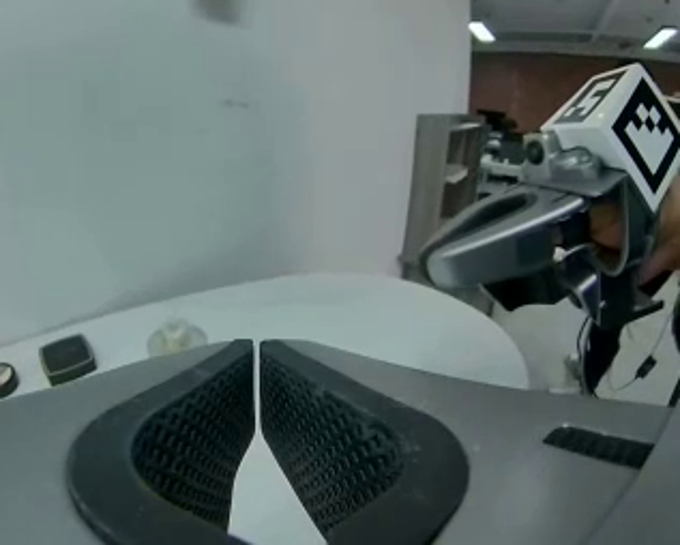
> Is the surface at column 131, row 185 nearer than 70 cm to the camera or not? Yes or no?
Yes.
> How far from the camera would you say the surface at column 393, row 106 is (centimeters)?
It's 105 cm away.
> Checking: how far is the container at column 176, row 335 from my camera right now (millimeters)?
Maybe 314 mm.
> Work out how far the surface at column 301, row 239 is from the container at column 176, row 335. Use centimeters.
Around 54 cm.
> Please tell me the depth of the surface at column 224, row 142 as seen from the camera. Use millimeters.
Approximately 522 mm.
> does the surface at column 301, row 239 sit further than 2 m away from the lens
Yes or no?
No.
